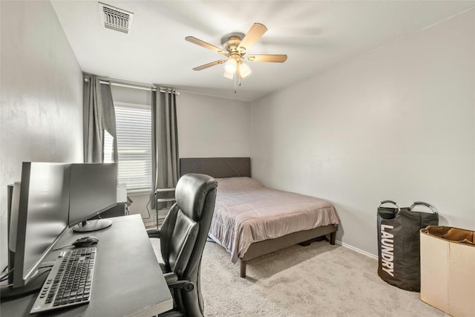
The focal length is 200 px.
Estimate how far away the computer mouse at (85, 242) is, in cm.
121.4
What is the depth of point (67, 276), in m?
0.788
